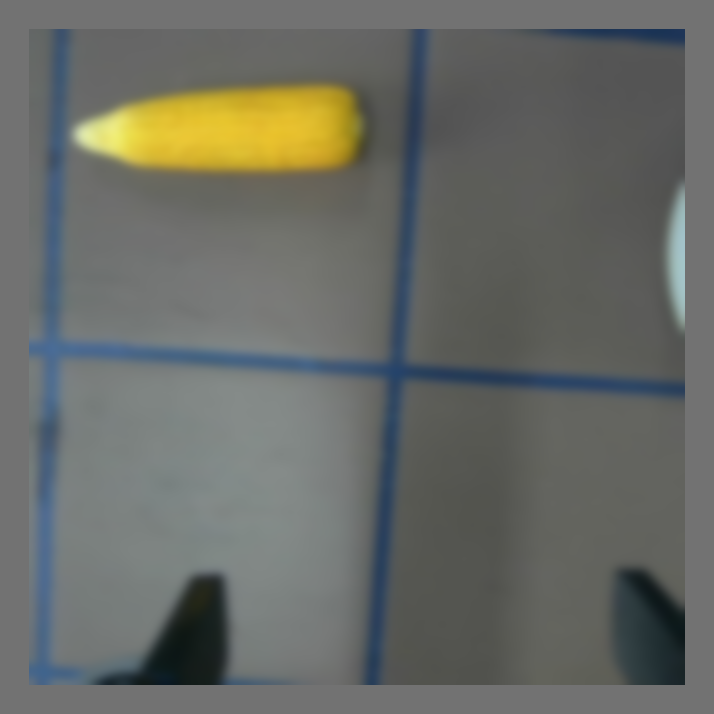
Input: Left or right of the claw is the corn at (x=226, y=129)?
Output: left
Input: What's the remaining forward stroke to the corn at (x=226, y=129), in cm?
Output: 24.2
